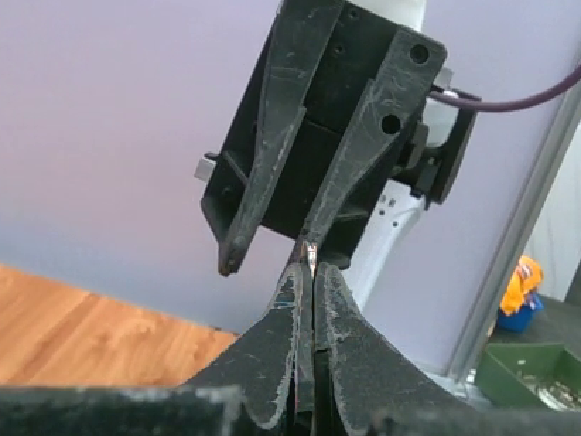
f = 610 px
Measured from the camera, the spot at (371, 194) is 9.9 inches away.
Measured from the camera, the spot at (366, 6) is 10.0 inches away.
Measured from the camera, the spot at (45, 365) is 28.1 inches away.
Measured from the camera, the spot at (99, 319) is 32.7 inches away.
Measured from the camera, the spot at (136, 266) is 37.3 inches away.
Measured from the camera, the spot at (170, 51) is 33.1 inches away.
The distance between the camera and the spot at (465, 256) comes out to 34.8 inches.
A string stretched from the spot at (99, 319) to the spot at (136, 266) would measure 5.2 inches.
